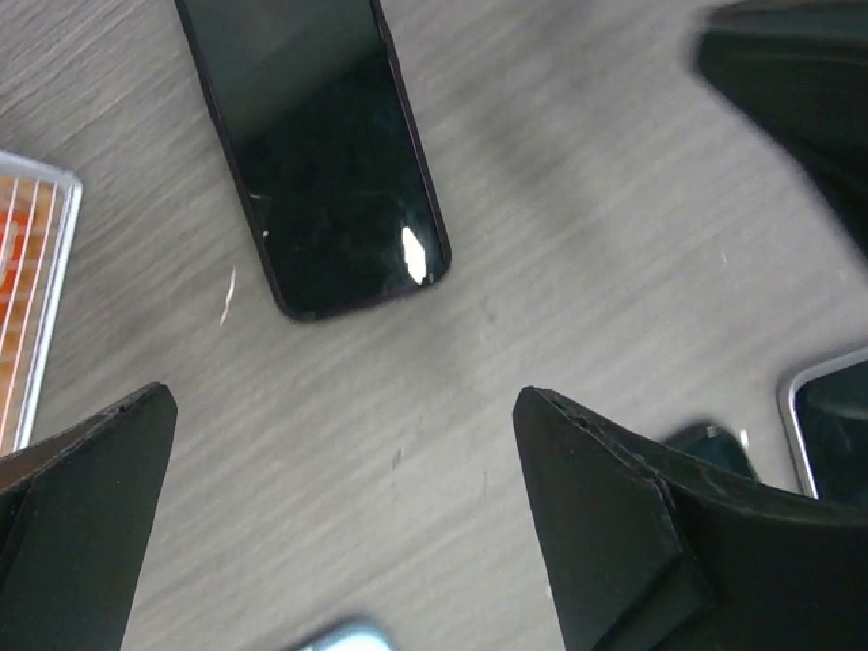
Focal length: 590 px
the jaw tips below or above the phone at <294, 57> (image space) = below
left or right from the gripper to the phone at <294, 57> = left
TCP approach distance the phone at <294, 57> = 14.6 centimetres
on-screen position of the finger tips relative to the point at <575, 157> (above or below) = below
